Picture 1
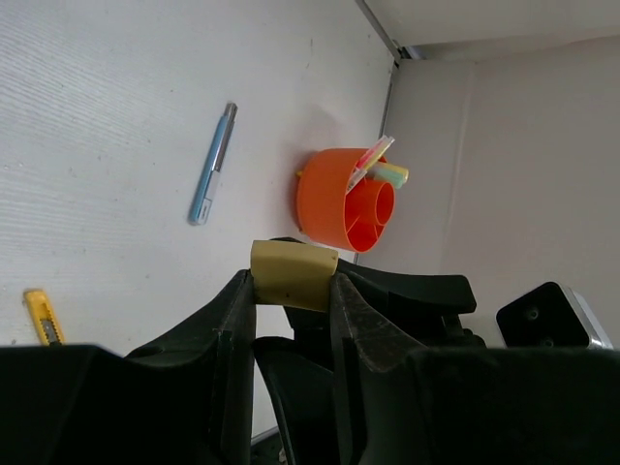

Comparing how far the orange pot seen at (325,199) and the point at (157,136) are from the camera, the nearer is the point at (157,136).
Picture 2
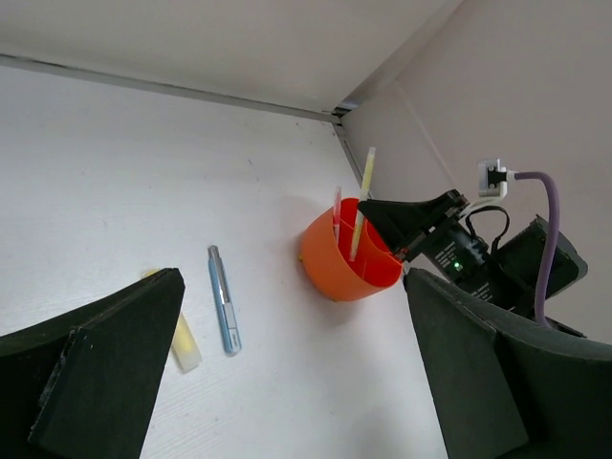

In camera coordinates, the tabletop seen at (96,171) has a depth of 44.5 cm.
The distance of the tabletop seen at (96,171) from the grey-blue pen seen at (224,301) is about 22.0 cm.
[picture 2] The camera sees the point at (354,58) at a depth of 69.4 cm.
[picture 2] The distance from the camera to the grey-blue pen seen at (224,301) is 46.9 cm.
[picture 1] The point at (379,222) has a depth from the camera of 52.3 cm.
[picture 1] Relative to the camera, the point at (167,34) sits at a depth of 35.0 cm.
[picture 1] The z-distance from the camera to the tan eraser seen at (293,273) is 14.3 cm.
